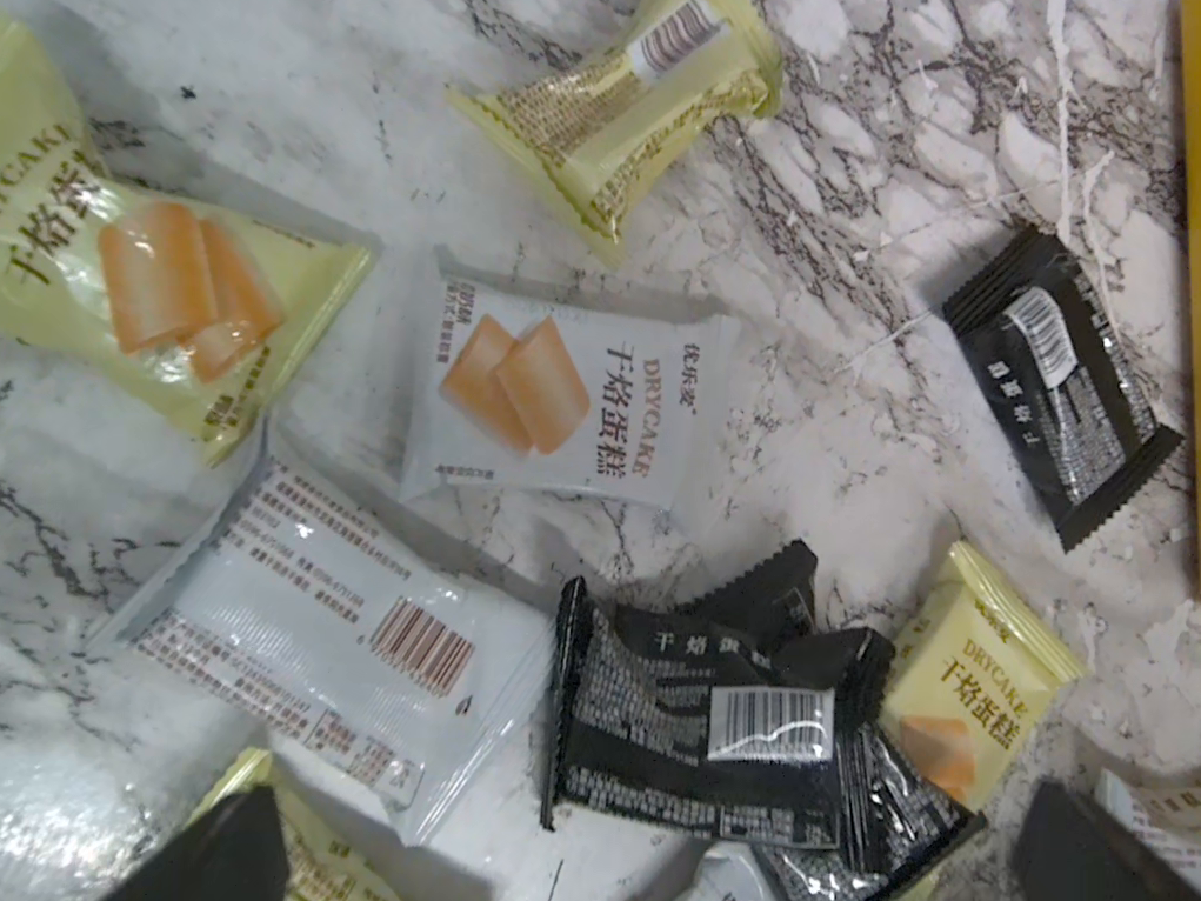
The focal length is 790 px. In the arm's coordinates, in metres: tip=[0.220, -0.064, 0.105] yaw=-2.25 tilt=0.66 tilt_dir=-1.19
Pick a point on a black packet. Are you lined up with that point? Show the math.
Black packet: at (1058, 382)
Spot straight below the gripper: (501, 658)
Gap right in the image ≈ 0.154 m
Gap up in the image ≈ 0.062 m
Image right, in the arm's axes = (cos(yaw), sin(yaw)) = (cos(-2.25), sin(-2.25)) = (-0.628, -0.778)
Image up, in the arm's axes = (-sin(yaw), cos(yaw)) = (0.778, -0.628)
Move = gap right × image right + gap up × image up = 0.154 × (-0.628, -0.778) + 0.062 × (0.778, -0.628) = (-0.048, -0.159) m
Goal = tip + move = (0.220, -0.064) + (-0.048, -0.159) = (0.172, -0.223) m
Distance to move = √((-0.048)² + (-0.159)²) = 0.166 m
Lined up (within 0.02 m)? 0.166 ≥ 0.02, so no
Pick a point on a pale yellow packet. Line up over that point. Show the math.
Pale yellow packet: at (187, 294)
Spot straight below the gripper: (501, 658)
Gap right in the image ≈ -0.064 m
Gap up in the image ≈ 0.071 m
Image right, in the arm's axes = (cos(yaw), sin(yaw)) = (cos(-2.25), sin(-2.25)) = (-0.628, -0.778)
Image up, in the arm's axes = (-sin(yaw), cos(yaw)) = (0.778, -0.628)
Move = gap right × image right + gap up × image up = -0.064 × (-0.628, -0.778) + 0.071 × (0.778, -0.628) = (0.095, 0.005) m
Goal = tip + move = (0.220, -0.064) + (0.095, 0.005) = (0.315, -0.059) m
Distance to move = √(0.095² + 0.005²) = 0.095 m
Already lined up (within 0.02 m)? 0.095 ≥ 0.02, so no
